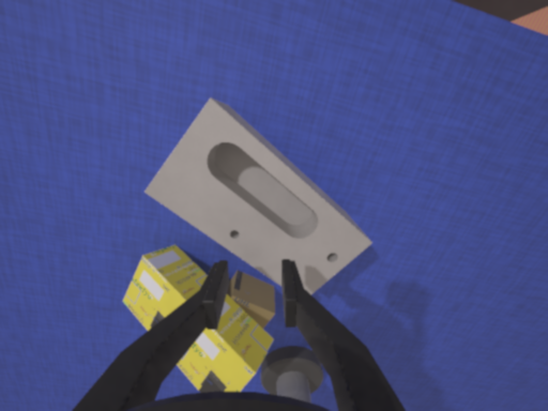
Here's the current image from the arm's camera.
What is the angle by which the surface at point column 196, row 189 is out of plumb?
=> 90°
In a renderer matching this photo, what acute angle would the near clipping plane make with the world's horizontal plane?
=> 21°
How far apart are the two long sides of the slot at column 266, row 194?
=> 0.027 meters
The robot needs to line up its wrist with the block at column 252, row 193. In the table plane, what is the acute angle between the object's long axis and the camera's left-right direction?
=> 41°
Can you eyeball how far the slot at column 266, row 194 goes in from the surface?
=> 0.024 meters
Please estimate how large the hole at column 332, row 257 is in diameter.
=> 0.009 meters
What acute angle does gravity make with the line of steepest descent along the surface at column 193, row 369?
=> 62°
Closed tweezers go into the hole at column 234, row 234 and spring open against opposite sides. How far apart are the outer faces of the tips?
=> 0.007 meters
